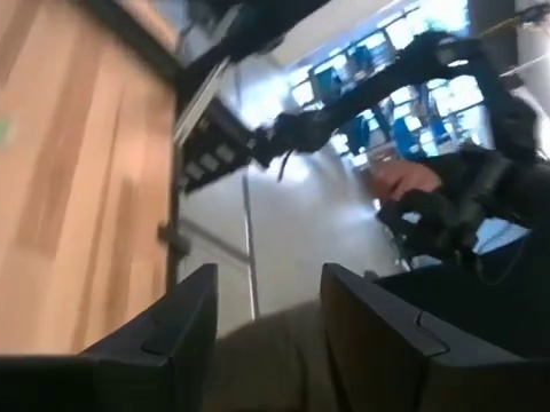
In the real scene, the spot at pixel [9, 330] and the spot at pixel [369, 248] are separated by 195.3 inches, point to point.
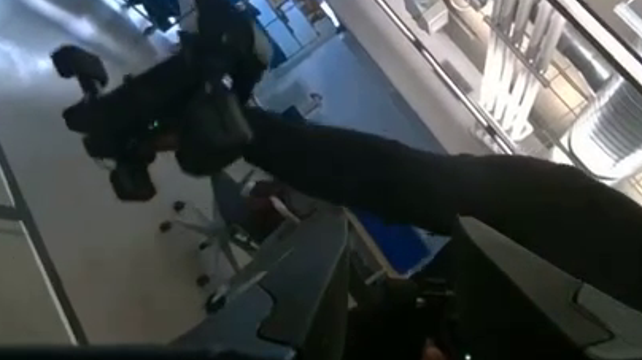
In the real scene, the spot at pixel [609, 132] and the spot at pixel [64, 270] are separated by 118.8 inches, point to point.
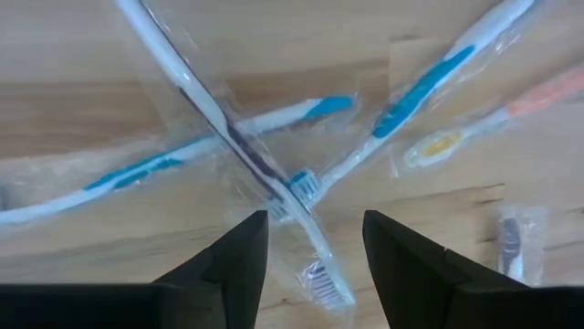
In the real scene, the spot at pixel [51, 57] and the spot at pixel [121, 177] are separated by 2.1 inches, point to point.
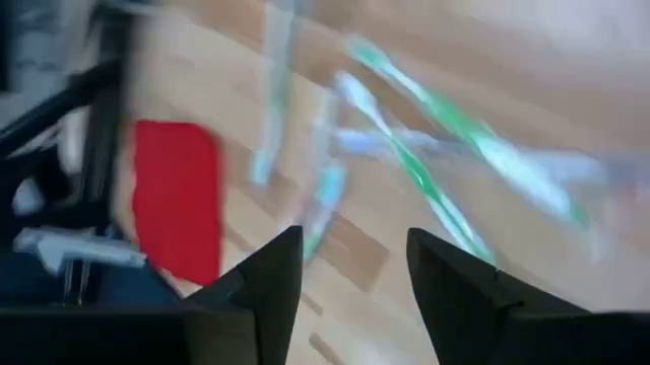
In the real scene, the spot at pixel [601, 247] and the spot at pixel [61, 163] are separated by 28.0 inches, point to point.
